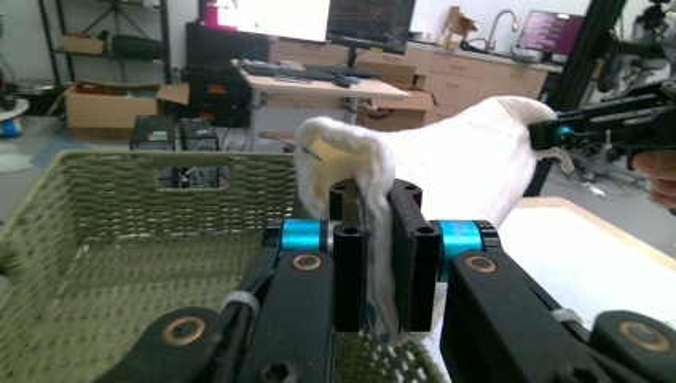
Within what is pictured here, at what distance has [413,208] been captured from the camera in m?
0.092

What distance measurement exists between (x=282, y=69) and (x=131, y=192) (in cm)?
142.3

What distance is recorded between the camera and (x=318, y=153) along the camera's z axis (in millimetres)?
116

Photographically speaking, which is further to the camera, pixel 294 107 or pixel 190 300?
pixel 294 107

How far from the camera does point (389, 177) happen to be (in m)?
0.105

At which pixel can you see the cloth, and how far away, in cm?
[359, 160], 11.1 cm

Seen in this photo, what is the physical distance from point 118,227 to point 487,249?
0.442 meters

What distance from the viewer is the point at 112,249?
1.311ft

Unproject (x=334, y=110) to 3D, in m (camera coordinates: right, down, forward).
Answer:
(-0.027, -0.489, 2.104)

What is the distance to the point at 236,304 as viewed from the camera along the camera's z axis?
63 mm

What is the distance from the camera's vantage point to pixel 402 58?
2.785 m

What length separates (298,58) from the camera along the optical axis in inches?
97.24

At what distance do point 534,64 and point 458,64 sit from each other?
0.800 m

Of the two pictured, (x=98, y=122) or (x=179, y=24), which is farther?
(x=179, y=24)

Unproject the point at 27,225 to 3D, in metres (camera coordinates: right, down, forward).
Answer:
(-0.242, 0.027, 0.268)

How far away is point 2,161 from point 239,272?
85.41 inches

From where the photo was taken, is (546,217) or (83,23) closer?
(546,217)

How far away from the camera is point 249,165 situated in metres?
0.423
